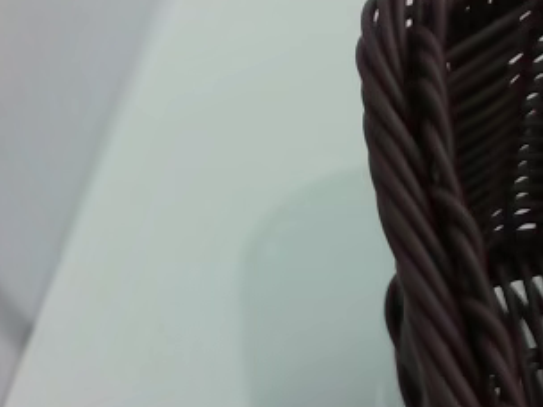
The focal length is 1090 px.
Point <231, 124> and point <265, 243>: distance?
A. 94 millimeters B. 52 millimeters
B
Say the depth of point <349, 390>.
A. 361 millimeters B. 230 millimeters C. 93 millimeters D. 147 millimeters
A
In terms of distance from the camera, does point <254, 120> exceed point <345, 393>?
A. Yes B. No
A
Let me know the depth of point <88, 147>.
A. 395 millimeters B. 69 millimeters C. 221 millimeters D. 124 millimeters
A
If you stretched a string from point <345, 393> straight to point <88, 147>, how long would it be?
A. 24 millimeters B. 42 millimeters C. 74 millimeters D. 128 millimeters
D
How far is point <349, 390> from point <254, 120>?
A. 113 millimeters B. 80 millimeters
A
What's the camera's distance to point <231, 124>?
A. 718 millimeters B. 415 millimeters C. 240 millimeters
B
